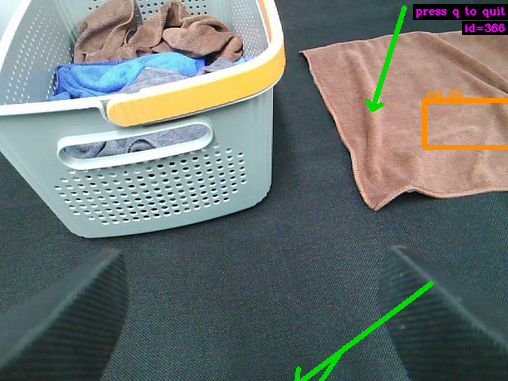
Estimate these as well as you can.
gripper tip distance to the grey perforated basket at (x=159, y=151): 230 mm.
